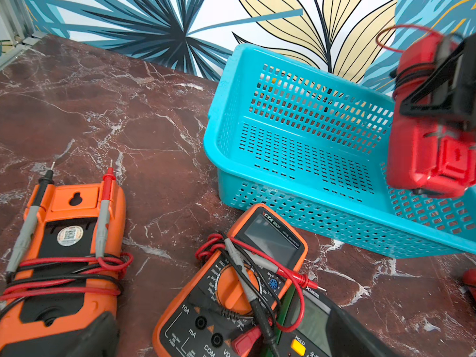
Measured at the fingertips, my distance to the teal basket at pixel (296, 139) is 383 millimeters.
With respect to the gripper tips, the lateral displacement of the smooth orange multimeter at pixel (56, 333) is 118 millimeters left.
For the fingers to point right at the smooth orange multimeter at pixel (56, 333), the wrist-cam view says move down.
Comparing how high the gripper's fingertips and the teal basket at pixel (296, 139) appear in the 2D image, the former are lower.
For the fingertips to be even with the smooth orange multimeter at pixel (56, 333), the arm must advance 35 millimeters.
